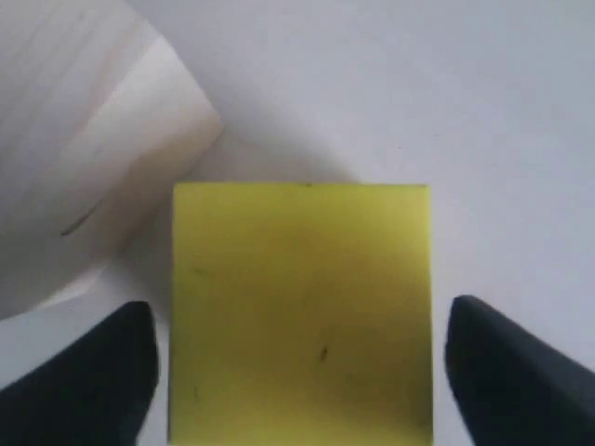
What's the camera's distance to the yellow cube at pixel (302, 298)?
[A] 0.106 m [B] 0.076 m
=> [A]
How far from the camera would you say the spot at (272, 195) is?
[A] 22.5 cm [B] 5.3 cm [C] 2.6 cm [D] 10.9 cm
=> [D]
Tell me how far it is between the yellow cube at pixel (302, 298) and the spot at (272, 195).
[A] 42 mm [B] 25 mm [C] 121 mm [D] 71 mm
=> [B]
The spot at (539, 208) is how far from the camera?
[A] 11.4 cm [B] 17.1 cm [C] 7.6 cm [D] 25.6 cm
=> [B]
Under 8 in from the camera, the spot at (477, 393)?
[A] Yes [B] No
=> [A]
